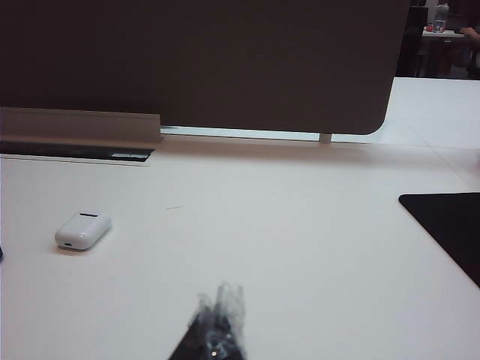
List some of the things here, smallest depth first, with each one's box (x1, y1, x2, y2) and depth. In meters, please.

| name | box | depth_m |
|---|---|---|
| white earbud case | [55, 212, 112, 250] | 0.371 |
| black mouse pad | [399, 193, 480, 287] | 0.435 |
| black desk divider panel | [0, 0, 409, 134] | 0.602 |
| clear plastic bottle | [433, 3, 449, 33] | 3.366 |

